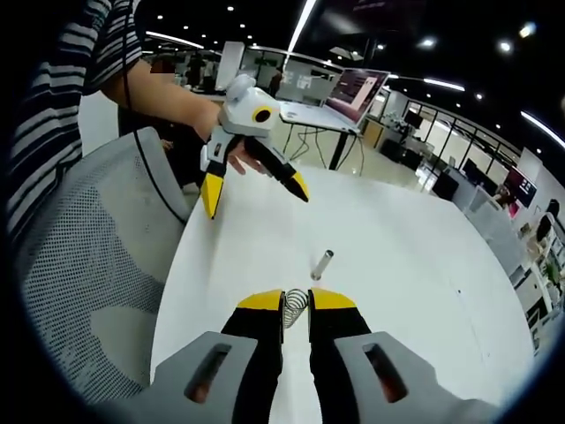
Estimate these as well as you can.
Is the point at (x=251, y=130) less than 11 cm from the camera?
No
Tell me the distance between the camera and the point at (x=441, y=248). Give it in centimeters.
Looks like 41.2 cm.
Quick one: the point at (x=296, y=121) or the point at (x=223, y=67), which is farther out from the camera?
The point at (x=223, y=67), it's more distant.
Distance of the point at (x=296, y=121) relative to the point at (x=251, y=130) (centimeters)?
Around 31.5 cm.
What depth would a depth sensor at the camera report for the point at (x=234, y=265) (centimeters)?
25.5 cm.
